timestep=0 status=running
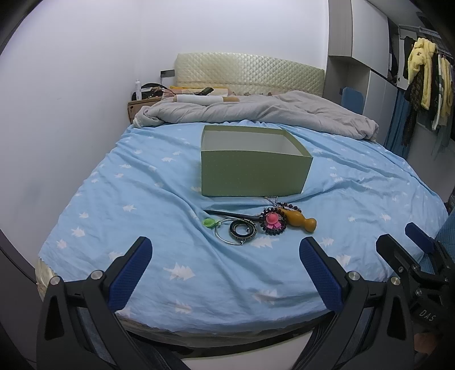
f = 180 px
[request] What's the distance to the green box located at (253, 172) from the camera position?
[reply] 35.3 cm
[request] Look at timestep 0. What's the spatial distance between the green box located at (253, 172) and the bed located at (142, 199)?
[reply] 24.8 cm
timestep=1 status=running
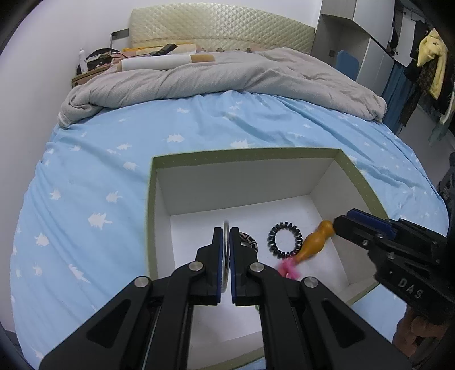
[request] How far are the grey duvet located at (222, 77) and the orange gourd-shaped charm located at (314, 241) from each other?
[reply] 50.7 cm
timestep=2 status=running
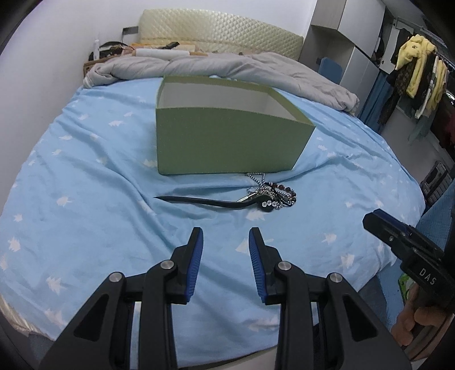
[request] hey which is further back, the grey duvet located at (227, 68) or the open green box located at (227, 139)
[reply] the grey duvet
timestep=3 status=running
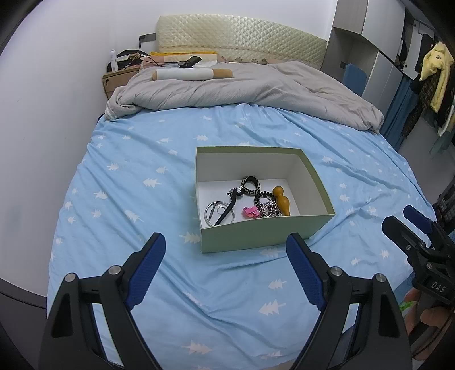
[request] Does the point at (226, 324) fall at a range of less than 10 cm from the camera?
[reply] no
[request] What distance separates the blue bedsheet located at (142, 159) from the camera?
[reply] 44.3 cm
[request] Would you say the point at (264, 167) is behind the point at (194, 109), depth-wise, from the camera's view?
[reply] no
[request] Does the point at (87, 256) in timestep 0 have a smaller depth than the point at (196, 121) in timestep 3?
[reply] yes
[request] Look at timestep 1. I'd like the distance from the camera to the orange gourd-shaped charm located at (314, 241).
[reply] 20.5 cm
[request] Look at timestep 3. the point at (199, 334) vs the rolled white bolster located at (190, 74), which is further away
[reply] the rolled white bolster located at (190, 74)
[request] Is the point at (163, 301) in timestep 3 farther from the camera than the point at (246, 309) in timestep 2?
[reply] yes
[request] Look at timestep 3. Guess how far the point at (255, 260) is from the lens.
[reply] 30.2 cm
